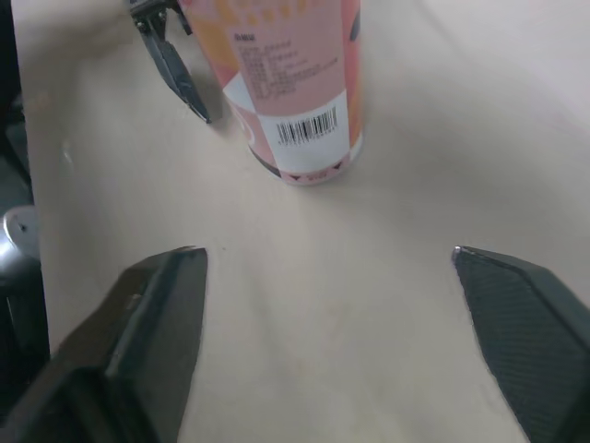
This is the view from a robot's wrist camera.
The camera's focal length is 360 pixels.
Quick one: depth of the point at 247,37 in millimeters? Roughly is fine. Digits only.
114
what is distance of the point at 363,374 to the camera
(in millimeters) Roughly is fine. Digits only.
159
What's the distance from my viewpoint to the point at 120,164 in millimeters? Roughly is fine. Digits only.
229
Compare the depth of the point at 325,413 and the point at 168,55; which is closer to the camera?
point at 325,413
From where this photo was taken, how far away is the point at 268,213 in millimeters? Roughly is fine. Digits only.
199
